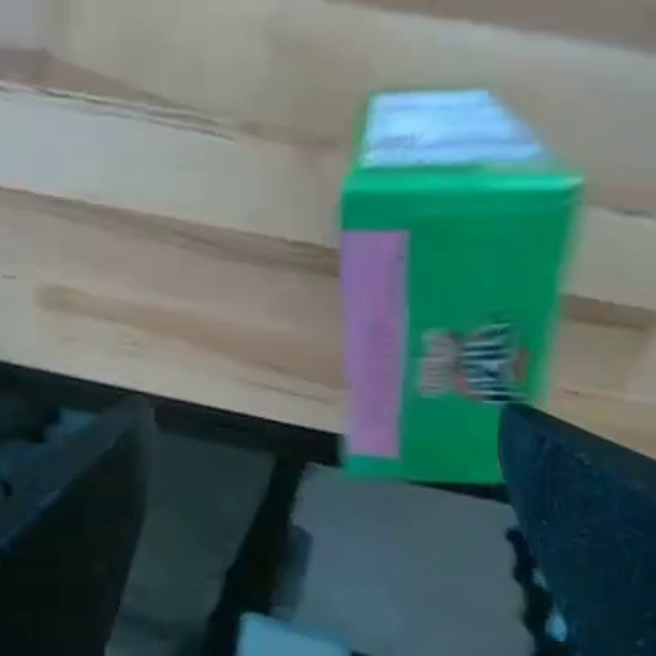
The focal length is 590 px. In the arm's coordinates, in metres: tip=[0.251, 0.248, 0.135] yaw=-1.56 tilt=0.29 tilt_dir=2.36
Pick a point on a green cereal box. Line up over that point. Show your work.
Green cereal box: pixel (456, 292)
Going straight down, the gripper lands at: (342, 377)
Offset right in the picture ≈ 0.020 m
Offset up in the picture ≈ 0.021 m
Picture right, in the arm's axes = (cos(yaw), sin(yaw)) = (cos(-1.56), sin(-1.56)) = (0.011, -1.000)
Picture up, in the arm's axes = (-sin(yaw), cos(yaw)) = (1.000, 0.011)
Move = offset right × picture right + offset up × picture up = 0.020 × (0.011, -1.000) + 0.021 × (1.000, 0.011) = (0.021, -0.020) m
Goal = tip + move = (0.251, 0.248) + (0.021, -0.020) = (0.272, 0.228) m
Length of the move = √(0.021² + (-0.020)²) = 0.029 m
Lined up to begin with (within 0.02 m)? 0.029 ≥ 0.02, so no
